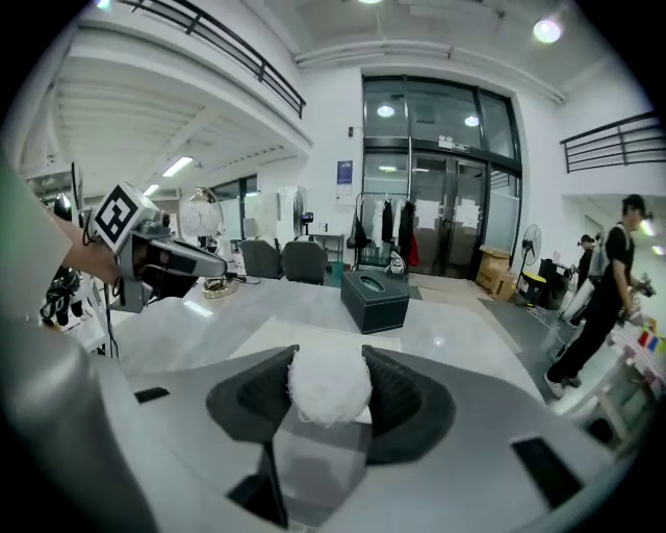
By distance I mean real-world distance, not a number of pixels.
(1) How far is pixel x=401, y=234 away from pixel x=207, y=168?
Solution: around 5.01m
(2) Given pixel x=207, y=168 and pixel x=292, y=299, return the one farther from the camera.
Solution: pixel x=207, y=168
(3) At what distance from the camera does pixel x=401, y=234 appear?
Solution: around 2.45m
(4) how far away is pixel x=475, y=251 from the camera in this shot
Solution: around 2.54m
(5) How much distance lies between pixel x=475, y=251 and pixel x=462, y=199, point to point?
Solution: around 1.07m
